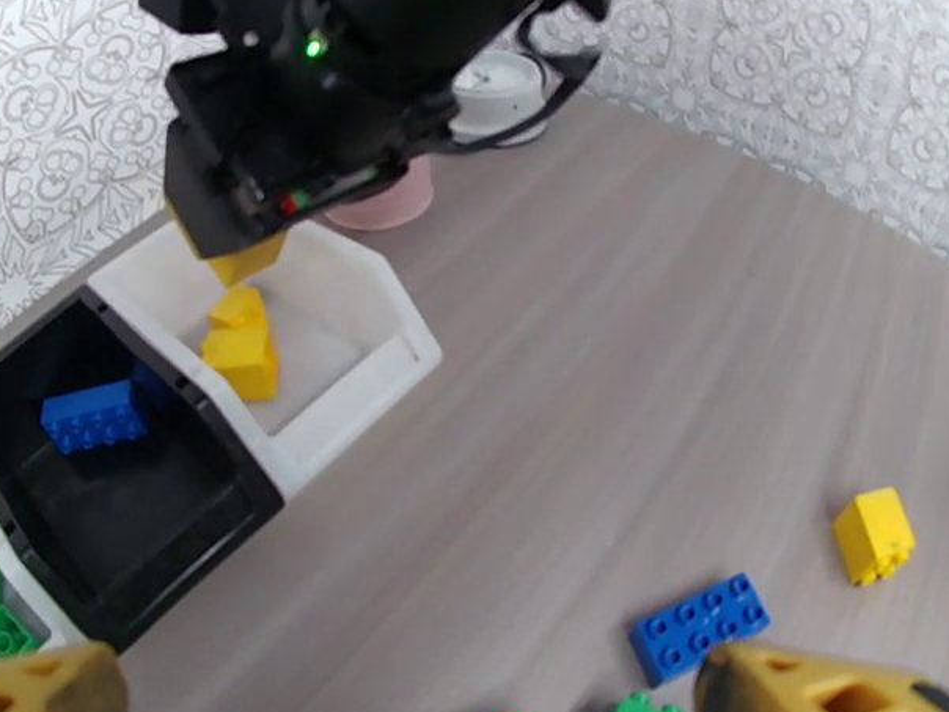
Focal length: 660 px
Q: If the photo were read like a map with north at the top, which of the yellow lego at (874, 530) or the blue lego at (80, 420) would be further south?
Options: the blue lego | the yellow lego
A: the yellow lego
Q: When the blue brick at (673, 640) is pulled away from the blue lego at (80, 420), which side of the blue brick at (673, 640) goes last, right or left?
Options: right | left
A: left
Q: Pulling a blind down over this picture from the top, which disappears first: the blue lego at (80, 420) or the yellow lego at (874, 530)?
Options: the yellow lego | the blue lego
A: the blue lego
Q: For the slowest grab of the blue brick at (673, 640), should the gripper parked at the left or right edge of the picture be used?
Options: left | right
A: left
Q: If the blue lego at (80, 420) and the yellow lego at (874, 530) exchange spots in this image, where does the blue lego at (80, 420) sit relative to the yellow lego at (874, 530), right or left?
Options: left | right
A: right
